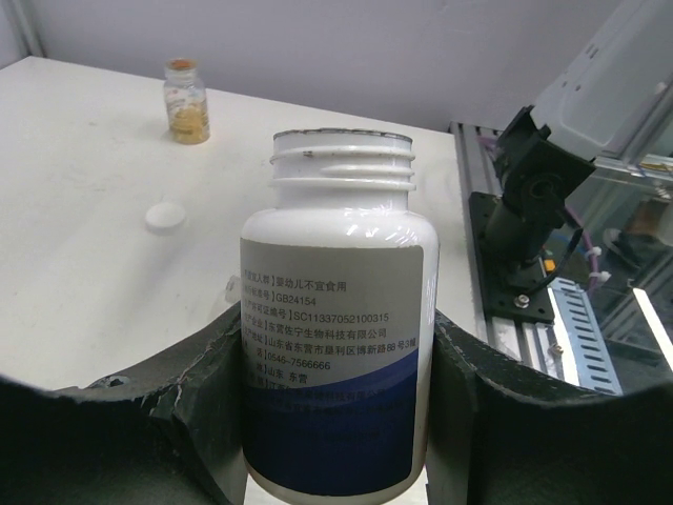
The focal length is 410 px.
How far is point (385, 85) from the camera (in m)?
0.671
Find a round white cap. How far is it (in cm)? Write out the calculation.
Position in the image: (165, 217)
Endpoints: (148, 230), (180, 206)
Apparent size = sqrt((180 - 148)^2 + (230 - 206)^2) = 40 px
Actual size ≈ 4.4 cm
Distance = focal length * actual size / apparent size = 410 * 4.4 / 40 = 45.1 cm
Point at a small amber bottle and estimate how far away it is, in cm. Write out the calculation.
Position in the image: (185, 102)
Endpoints: (181, 58), (190, 144)
Apparent size = sqrt((190 - 181)^2 + (144 - 58)^2) = 86 px
Actual size ≈ 10.2 cm
Distance = focal length * actual size / apparent size = 410 * 10.2 / 86 = 48.6 cm
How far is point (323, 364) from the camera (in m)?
0.087
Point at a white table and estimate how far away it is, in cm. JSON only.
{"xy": [74, 274], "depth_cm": 36.8}
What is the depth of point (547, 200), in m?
0.368
